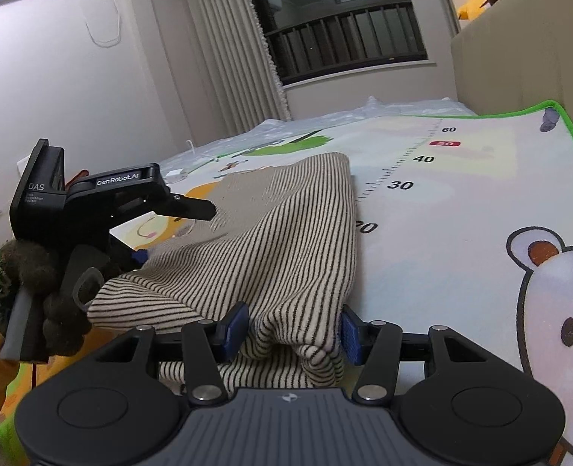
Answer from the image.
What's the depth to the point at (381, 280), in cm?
18.2 centimeters.
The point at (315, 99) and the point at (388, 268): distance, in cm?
Close to 227.8 centimeters.
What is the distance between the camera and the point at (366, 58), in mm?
That's 1905 millimeters.
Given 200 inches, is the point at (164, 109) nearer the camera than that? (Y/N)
Y.
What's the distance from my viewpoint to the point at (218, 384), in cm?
The camera is 5.8 centimeters from the point at (218, 384).
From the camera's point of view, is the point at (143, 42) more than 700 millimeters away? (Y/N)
Y.
